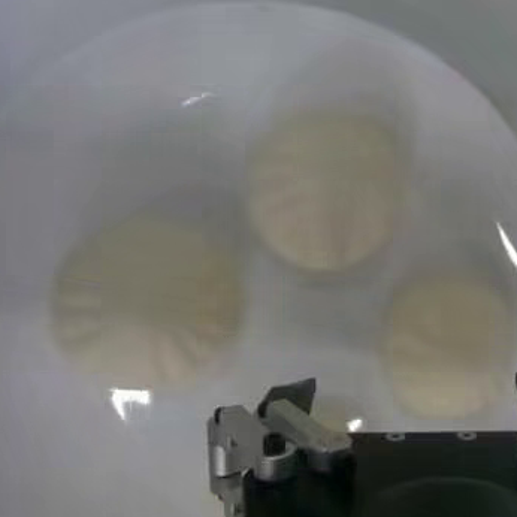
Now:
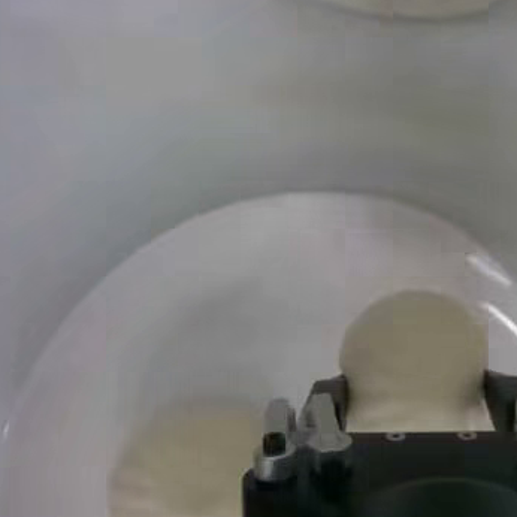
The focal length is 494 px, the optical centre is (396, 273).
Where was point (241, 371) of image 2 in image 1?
[210, 200]
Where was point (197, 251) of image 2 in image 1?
[174, 54]
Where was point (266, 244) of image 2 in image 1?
[251, 61]
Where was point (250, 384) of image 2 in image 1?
[219, 216]
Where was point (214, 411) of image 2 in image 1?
[176, 239]
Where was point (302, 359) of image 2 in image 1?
[279, 198]
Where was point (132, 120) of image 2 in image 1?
out of view
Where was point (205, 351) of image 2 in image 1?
[172, 171]
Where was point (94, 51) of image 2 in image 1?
out of view
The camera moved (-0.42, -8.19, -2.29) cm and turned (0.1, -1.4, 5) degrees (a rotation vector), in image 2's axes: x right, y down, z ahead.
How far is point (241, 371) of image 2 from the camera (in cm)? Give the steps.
Match in image 1: (210, 200)
Lens distortion: small
Without the rotation = (210, 200) rotated by (-0.1, 1.4, -5) degrees = (218, 217)
Disparity in y = 217 - 371 = -154 px
Pixels from centre = 217 - 273 = -56 px
Depth = (focal length · move down - pixels from centre · move ahead) / disparity = (494 · (-8.19) - (-56) · (-2.29)) / (-154) = (-4045.86 - 128.24) / (-154) = -4174.1 / (-154) = 27.1 cm
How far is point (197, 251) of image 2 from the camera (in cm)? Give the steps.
Match in image 1: (174, 54)
Lens distortion: small
Without the rotation = (174, 54) rotated by (-0.1, 1.4, -5) degrees = (171, 77)
Disparity in y = 77 - 251 = -174 px
Pixels from centre = 77 - 273 = -196 px
Depth = (focal length · move down - pixels from centre · move ahead) / disparity = (494 · (-8.19) - (-196) · (-2.29)) / (-174) = (-4045.86 - 448.84) / (-174) = -4494.7 / (-174) = 25.8 cm
